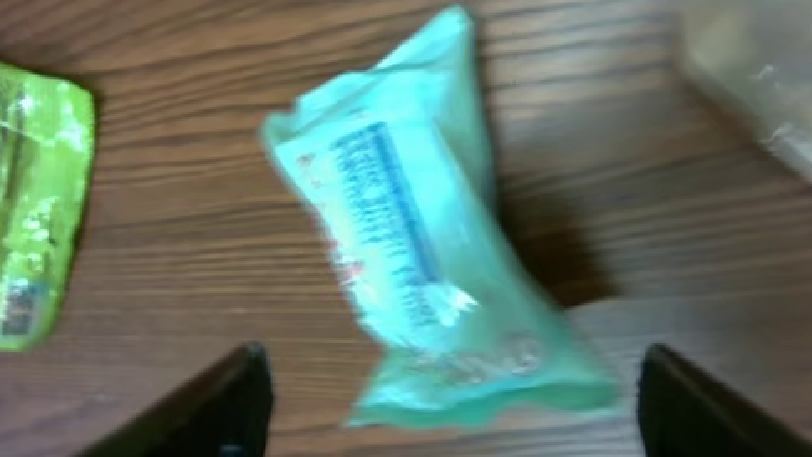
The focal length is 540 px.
Ignoring sideways offset, the green packet seen at (9, 118) is ahead of the fingertips along the tool axis by 144 mm.
The left-right offset of the green packet seen at (9, 118) with respect to the end effector is 189 mm left.
